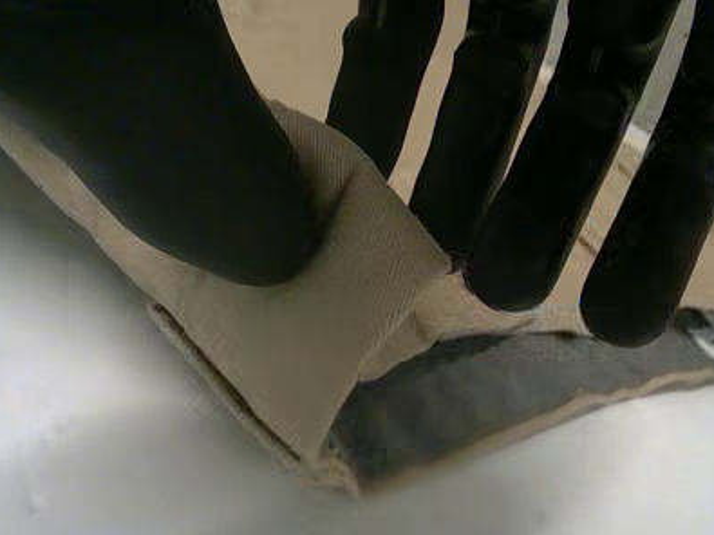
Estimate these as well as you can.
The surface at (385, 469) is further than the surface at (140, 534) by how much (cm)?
4
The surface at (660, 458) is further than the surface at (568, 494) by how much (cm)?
3
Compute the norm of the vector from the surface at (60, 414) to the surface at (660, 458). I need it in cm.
17
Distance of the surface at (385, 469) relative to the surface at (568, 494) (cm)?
5
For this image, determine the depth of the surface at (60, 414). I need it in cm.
15
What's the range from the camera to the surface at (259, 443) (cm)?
16
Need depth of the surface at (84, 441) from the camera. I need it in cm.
14
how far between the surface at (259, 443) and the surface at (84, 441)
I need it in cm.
4
